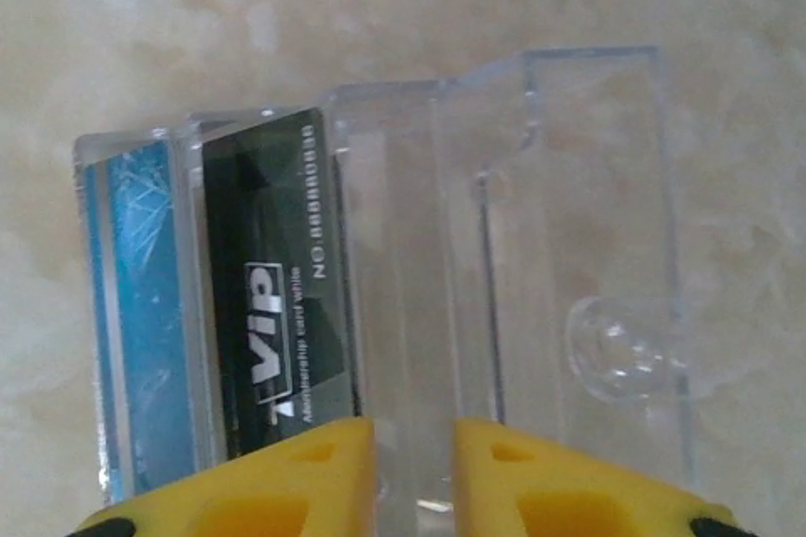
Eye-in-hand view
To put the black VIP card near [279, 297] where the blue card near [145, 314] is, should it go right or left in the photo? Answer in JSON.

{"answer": "left"}

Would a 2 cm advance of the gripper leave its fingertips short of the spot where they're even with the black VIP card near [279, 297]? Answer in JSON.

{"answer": true}

